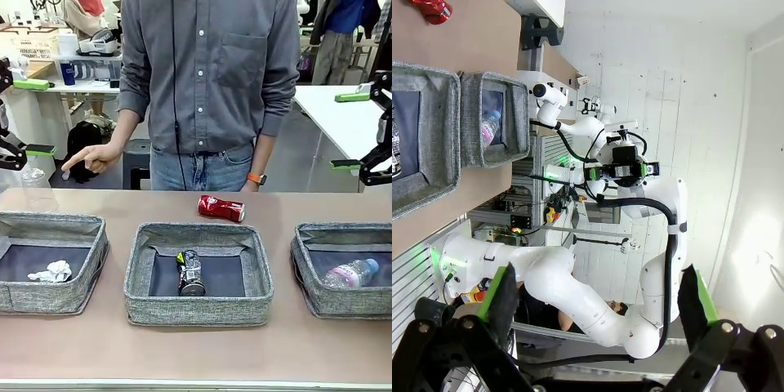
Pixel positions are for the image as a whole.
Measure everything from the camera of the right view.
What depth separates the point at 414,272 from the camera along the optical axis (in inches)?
27.49

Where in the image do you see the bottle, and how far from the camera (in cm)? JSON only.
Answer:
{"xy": [489, 124], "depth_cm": 68.9}

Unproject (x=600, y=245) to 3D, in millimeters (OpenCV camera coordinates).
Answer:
(144, 594, 3539)

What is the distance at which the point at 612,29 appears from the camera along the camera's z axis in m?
3.048

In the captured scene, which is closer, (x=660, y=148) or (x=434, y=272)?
(x=434, y=272)

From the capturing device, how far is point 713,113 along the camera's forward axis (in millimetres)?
3064

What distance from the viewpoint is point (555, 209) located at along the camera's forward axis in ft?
7.024

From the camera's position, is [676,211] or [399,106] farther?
[676,211]

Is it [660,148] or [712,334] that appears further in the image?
[660,148]

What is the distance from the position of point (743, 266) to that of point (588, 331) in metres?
2.533

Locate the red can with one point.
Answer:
(434, 9)

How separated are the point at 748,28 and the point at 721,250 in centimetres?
267.3

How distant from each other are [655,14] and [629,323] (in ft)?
10.808

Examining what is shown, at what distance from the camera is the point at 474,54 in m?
0.640

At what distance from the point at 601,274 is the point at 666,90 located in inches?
91.98

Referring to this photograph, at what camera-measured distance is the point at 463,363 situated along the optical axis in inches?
3.47

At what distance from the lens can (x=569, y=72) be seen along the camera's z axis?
2460 mm

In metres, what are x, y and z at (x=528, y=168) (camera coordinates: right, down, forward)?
(-0.390, -0.186, 1.927)

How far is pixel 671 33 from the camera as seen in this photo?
9.645ft
